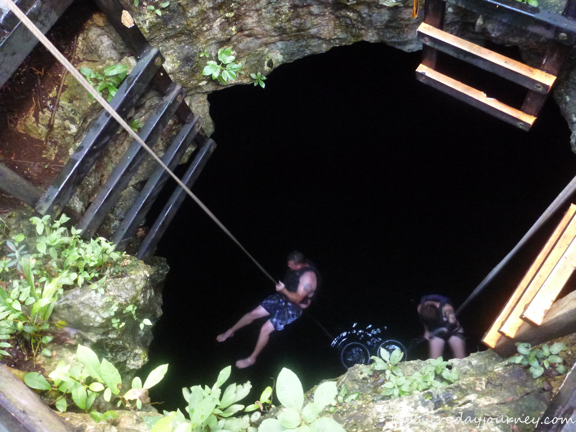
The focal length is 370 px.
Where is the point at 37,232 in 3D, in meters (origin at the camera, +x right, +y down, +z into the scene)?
(-1.81, 0.12, 2.65)

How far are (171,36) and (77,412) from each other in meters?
3.26

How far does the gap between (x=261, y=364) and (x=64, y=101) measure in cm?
319

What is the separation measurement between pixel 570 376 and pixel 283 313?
9.31 ft

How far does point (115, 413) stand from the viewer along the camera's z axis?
74.2 inches

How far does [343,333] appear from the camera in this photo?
13.5 feet

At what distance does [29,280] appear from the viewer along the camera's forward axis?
232cm

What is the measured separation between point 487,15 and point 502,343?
229 centimetres

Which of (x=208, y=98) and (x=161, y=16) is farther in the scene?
(x=208, y=98)

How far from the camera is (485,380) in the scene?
2248 millimetres

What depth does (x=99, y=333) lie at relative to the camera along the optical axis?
102 inches

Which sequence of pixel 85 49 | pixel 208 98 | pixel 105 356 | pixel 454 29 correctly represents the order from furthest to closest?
pixel 208 98 > pixel 454 29 > pixel 85 49 > pixel 105 356

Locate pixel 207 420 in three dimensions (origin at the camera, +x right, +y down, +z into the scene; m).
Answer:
(-0.43, 1.09, 1.97)

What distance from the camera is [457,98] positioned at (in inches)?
142

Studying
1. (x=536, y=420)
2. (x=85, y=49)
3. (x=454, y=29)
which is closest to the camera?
(x=536, y=420)

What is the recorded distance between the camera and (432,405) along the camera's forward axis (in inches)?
85.0

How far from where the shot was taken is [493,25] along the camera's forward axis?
3.06m

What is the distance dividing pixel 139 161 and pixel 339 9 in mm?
2685

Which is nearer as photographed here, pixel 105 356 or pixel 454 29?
pixel 105 356

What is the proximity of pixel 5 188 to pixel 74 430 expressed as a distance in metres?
1.68

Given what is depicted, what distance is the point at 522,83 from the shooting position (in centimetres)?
285

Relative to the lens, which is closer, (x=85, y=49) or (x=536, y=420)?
(x=536, y=420)

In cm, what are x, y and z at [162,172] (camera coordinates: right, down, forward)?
(-124, -43, 365)
